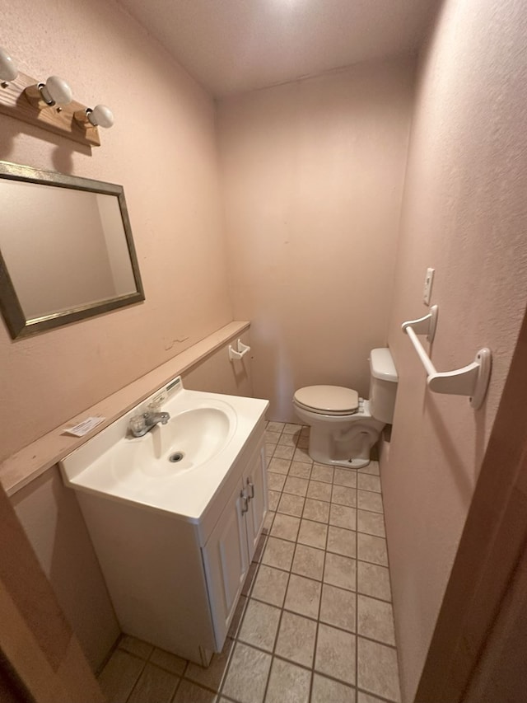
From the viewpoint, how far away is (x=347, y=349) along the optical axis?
202cm

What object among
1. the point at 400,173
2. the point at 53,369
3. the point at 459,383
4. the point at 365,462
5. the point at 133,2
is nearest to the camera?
the point at 459,383

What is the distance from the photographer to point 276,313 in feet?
6.83

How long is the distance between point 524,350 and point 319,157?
5.75 feet

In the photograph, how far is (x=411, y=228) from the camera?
51.3 inches

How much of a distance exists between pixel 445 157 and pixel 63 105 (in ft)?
3.95

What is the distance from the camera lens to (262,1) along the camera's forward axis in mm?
1072

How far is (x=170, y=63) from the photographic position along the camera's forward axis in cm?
132

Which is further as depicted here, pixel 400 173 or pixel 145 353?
pixel 400 173

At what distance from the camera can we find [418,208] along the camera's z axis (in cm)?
117

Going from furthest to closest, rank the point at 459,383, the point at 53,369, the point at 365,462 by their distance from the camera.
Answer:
1. the point at 365,462
2. the point at 53,369
3. the point at 459,383

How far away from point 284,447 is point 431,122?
2.02m

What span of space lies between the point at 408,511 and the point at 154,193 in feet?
5.74

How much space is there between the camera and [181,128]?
1.43 meters

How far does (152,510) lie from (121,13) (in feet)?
5.92

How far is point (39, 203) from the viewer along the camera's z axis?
2.67 ft

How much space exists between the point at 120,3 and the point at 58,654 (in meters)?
2.05

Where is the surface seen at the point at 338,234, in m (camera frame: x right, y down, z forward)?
(0.50, -0.78, 1.78)

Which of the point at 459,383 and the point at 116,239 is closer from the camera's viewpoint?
the point at 459,383

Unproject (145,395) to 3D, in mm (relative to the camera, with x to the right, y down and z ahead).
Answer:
(-494, 182, 1108)

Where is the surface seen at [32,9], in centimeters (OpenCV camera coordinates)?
(-67, -99, 77)

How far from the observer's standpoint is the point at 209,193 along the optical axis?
1735 millimetres

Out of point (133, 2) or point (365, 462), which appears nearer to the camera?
point (133, 2)
